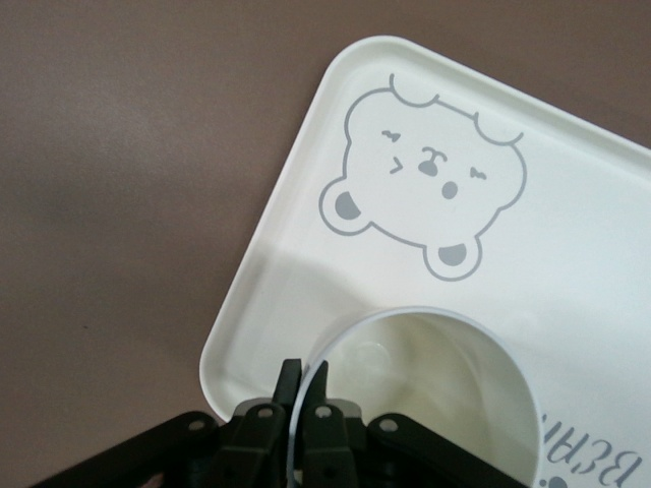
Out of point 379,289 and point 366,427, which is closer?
point 366,427

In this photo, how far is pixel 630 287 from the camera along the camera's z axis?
21.2 centimetres

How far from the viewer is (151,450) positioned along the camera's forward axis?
0.099 metres

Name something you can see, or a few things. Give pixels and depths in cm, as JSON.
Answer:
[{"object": "tray", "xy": [600, 234], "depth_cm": 21.1}]

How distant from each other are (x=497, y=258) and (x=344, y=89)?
123 mm

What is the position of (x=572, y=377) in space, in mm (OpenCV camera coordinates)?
(134, 71, 215)

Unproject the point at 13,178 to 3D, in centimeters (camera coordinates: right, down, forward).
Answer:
(-17.7, -3.9, 21.9)

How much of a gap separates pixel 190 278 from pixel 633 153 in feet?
0.807

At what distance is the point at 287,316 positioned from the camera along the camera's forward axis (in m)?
0.216

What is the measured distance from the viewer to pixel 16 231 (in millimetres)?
220

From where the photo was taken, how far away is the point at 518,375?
145mm

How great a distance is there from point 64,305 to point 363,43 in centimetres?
21.7

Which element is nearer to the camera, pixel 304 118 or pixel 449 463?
pixel 449 463

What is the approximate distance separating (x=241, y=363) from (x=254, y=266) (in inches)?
2.12

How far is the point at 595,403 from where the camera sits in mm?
215

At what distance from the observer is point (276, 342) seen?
21.6 cm

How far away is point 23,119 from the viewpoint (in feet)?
0.715
